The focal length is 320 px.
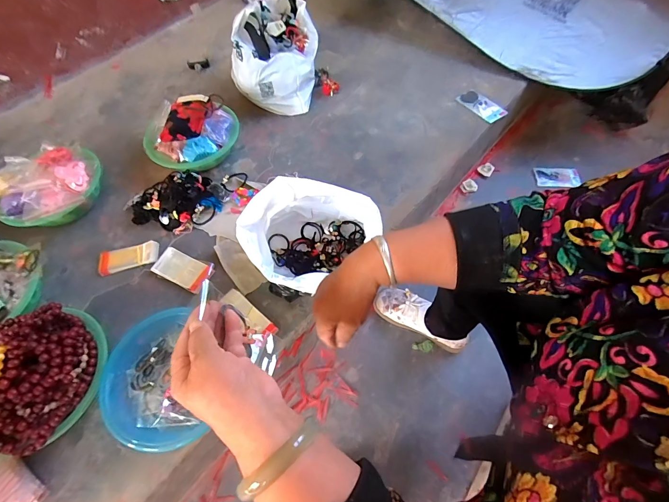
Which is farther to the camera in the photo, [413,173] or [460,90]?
[460,90]

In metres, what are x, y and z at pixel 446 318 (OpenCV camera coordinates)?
(0.228, 0.137, 0.660)

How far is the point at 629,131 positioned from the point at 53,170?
1731 millimetres

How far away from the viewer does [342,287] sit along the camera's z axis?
35.4 centimetres

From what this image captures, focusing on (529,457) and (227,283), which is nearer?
(529,457)

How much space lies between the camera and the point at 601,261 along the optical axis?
0.28m

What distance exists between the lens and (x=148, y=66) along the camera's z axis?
1230mm

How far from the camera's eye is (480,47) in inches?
42.14

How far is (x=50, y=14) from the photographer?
1.01 metres

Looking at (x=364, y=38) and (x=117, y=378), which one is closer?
(x=117, y=378)

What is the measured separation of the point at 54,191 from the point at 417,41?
1.19 meters

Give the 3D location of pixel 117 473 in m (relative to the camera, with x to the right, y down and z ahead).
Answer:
(-0.367, 0.377, 0.540)

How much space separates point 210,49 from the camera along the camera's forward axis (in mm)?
1177

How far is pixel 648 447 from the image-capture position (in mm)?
180

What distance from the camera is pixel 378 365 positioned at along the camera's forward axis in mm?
798

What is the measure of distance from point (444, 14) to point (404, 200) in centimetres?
76.4

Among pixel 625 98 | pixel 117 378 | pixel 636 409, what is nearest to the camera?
pixel 636 409

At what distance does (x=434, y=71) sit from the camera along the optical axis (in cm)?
104.4

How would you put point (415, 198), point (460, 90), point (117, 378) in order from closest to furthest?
point (117, 378)
point (415, 198)
point (460, 90)

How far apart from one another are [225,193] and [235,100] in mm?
403

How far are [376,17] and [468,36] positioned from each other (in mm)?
358

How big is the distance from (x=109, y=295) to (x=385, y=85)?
0.96 metres

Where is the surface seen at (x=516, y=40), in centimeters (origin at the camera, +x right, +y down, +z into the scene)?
(58.4, -67.6, 105.5)
